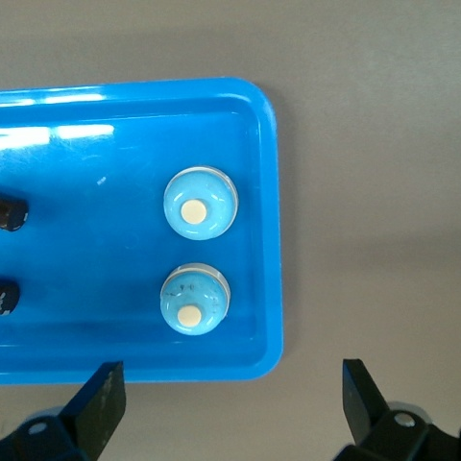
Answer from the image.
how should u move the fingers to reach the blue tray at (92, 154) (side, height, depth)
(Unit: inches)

Left by 5.2 inches, then up by 4.3 inches, then forward by 6.9 inches

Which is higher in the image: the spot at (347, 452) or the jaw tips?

The jaw tips

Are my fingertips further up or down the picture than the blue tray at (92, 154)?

Down

